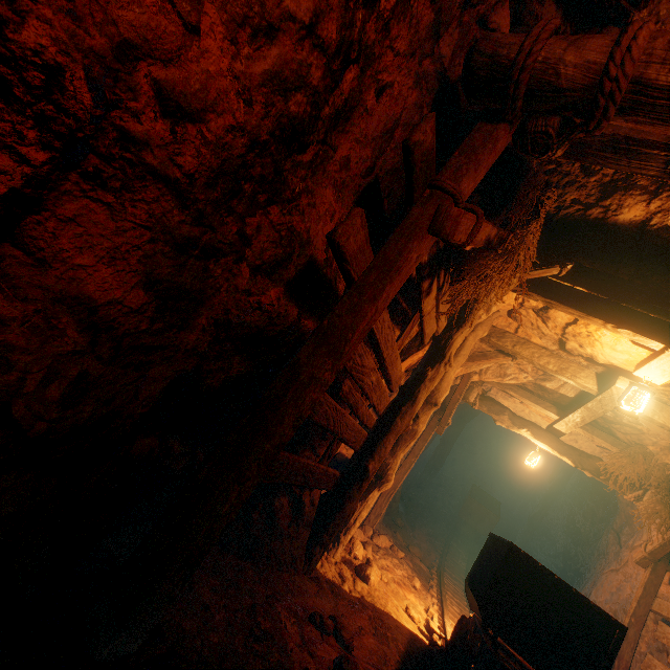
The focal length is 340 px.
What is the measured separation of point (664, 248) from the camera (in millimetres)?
3104

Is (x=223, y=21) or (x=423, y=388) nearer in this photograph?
(x=223, y=21)

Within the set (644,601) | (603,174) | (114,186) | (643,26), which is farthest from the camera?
(644,601)

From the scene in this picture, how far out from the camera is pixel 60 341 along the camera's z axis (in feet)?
4.28

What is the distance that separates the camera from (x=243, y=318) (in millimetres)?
2010

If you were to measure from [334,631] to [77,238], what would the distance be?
3.36 meters

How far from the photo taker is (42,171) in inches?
40.7

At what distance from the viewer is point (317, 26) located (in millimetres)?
1487

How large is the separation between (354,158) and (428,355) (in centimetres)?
282

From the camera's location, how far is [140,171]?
3.99 ft

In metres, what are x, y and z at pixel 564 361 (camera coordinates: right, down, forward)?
(3.59, 0.42, 5.23)

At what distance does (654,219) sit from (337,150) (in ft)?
9.90

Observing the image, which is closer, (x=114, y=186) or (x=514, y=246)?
(x=114, y=186)

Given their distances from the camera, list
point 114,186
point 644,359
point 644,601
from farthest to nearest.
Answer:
point 644,601 → point 644,359 → point 114,186

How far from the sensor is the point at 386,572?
562 centimetres

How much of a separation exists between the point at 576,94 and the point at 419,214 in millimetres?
1059

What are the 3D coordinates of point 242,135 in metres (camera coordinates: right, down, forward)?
(-0.40, -0.87, 1.46)

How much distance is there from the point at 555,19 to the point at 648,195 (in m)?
1.86

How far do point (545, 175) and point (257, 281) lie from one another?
3.10 metres

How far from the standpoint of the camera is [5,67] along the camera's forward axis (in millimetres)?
865

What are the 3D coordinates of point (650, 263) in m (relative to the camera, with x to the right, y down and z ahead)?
(3.07, -0.70, 3.25)

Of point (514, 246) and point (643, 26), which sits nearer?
point (643, 26)

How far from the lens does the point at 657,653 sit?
18.1ft
